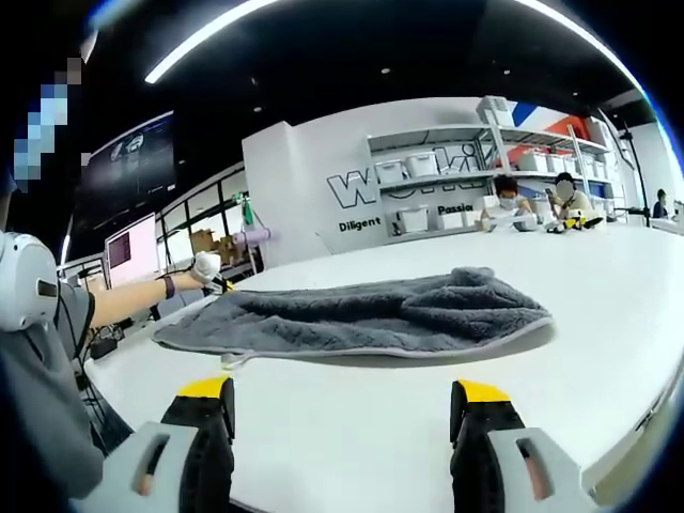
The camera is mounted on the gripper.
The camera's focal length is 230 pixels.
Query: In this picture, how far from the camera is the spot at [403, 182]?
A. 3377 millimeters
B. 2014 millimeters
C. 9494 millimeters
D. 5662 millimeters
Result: B
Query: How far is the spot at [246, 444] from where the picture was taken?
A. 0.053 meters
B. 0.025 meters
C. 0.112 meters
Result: C
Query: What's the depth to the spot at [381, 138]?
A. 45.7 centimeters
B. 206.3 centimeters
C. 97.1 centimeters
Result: B
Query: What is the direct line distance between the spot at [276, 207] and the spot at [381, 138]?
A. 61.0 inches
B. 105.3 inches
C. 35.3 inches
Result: A
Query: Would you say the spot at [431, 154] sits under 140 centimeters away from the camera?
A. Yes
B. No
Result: B
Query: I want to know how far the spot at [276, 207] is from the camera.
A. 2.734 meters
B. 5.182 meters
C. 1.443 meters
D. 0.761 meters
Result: A
